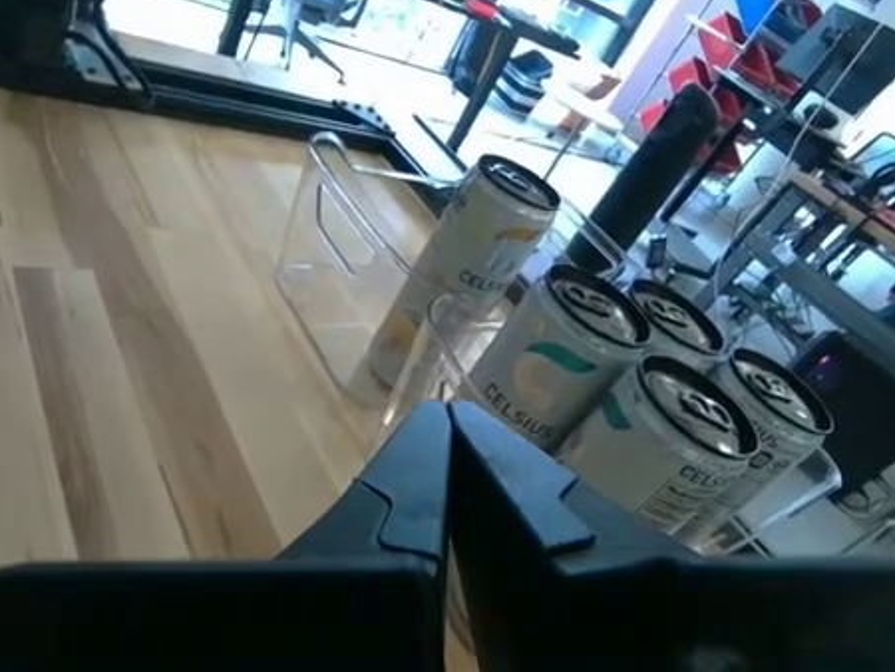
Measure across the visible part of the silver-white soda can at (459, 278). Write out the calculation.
True span ≈ 5.0 cm
Edge pixels: (422, 255), (496, 302)
Span in pixels = √((496 − 422)² + (302 − 255)²) = 88 px
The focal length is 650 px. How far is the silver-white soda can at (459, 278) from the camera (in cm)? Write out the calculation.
Distance from the camera = focal length × true span / span in pixels = 650 × 5.0 / 88 = 36.9 cm
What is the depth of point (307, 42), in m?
3.407
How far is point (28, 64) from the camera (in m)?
0.516
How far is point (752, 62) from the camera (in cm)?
374.9
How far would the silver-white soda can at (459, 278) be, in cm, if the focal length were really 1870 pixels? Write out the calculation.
Distance from the camera = focal length × true span / span in pixels = 1870 × 5.0 / 88 = 106.2 cm
